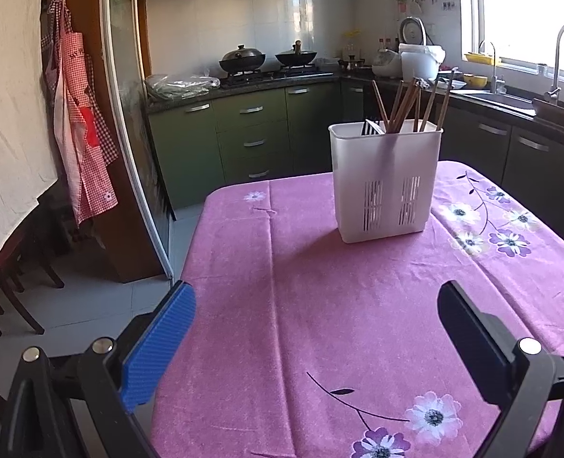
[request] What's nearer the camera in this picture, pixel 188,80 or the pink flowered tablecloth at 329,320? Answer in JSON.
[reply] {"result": "pink flowered tablecloth at 329,320"}
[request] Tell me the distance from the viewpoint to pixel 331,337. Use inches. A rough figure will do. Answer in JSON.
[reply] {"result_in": 11}
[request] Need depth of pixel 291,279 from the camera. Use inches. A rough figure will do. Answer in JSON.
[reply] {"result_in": 14}
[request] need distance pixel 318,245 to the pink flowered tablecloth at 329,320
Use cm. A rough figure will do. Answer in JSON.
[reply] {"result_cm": 13}
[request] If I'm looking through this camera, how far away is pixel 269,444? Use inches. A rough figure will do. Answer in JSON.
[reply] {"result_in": 8}
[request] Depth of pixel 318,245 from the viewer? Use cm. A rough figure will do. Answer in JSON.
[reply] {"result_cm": 42}
